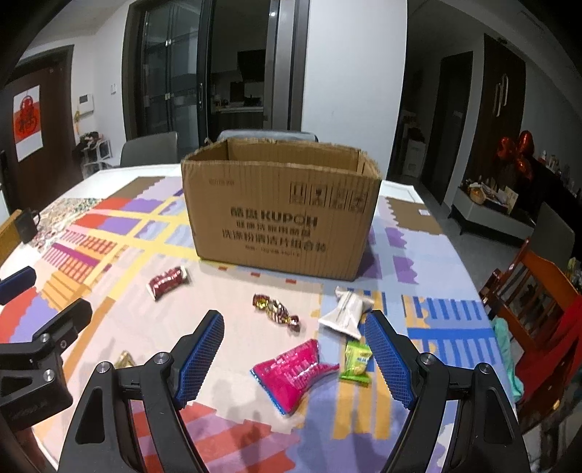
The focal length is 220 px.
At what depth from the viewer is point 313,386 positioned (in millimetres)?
190

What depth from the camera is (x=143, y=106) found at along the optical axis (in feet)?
4.32

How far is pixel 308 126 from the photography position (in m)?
1.25

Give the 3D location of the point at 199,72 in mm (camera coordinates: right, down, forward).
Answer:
(-682, -1286, 1126)

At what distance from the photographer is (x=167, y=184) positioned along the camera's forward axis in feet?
1.85

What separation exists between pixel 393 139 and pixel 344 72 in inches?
20.52

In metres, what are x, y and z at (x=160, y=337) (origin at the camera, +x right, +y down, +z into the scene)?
(-0.156, 0.101, 0.214)

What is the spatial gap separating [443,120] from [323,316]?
3.44m

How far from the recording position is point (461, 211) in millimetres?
1820

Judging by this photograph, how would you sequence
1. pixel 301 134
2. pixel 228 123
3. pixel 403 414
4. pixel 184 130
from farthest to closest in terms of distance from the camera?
pixel 228 123 → pixel 184 130 → pixel 301 134 → pixel 403 414

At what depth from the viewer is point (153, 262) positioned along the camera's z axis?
31.0 centimetres

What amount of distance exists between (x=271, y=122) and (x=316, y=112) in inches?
17.06

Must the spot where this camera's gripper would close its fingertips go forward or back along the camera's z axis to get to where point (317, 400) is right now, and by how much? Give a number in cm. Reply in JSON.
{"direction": "forward", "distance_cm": 4.9}

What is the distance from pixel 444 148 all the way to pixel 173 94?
3.15 m

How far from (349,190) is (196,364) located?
20.4 cm

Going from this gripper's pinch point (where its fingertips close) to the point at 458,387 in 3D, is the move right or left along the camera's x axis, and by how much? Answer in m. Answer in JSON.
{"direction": "right", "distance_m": 0.058}

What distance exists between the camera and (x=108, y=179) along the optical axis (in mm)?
661

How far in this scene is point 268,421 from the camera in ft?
0.53

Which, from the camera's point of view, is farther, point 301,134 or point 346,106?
point 346,106

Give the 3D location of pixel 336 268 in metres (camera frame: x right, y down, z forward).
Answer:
(0.054, 0.023, 0.289)

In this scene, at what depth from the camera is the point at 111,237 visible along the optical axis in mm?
356

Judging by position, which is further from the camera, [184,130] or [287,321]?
[184,130]

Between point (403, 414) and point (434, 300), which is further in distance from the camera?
point (434, 300)

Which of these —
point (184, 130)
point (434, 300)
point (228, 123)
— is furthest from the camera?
point (228, 123)

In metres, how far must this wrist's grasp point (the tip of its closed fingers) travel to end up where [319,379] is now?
0.11

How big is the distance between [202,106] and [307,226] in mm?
1621

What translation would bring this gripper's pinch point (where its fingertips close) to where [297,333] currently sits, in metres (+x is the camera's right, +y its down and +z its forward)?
(0.003, 0.056, 0.110)
